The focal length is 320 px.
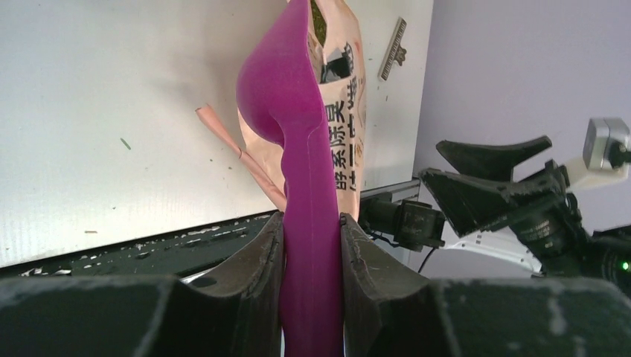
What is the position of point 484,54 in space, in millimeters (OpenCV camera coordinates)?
(414, -309, 784)

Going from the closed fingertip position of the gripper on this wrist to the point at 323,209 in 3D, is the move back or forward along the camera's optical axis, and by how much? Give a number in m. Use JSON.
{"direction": "back", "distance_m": 0.022}

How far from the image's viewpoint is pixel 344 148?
31.9 centimetres

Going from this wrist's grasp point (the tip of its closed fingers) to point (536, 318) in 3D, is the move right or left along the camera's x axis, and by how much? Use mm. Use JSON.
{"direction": "right", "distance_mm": 23}

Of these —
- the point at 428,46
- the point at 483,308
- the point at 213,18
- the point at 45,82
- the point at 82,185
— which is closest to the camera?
the point at 483,308

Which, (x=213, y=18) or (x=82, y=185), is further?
(x=213, y=18)

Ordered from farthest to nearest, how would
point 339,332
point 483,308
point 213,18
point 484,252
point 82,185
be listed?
point 484,252 → point 213,18 → point 82,185 → point 339,332 → point 483,308

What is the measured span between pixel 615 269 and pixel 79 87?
463 mm

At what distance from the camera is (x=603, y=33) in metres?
0.655

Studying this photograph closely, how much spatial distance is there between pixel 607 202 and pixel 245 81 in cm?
82.0

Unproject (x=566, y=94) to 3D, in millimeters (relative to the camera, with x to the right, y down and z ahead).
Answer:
(549, -188, 697)

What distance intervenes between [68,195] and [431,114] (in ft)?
2.727

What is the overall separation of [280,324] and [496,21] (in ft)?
2.958

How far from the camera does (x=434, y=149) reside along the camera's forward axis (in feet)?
2.880

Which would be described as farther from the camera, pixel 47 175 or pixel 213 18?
pixel 213 18

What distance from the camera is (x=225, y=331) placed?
5.3 cm

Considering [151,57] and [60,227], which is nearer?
[60,227]

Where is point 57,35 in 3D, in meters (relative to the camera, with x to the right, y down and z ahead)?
(-0.182, -0.101, 0.223)

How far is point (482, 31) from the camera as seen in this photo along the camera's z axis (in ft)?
2.568

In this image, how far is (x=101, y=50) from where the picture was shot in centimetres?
24.4

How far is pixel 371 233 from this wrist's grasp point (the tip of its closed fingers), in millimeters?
518

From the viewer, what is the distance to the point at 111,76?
0.253 metres

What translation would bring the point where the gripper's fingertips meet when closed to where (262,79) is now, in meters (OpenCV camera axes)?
(-0.026, -0.069, 0.013)

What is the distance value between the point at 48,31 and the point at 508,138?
2.796 feet

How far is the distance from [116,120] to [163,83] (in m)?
0.053

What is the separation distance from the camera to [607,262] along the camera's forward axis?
283mm

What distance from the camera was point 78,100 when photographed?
238 millimetres
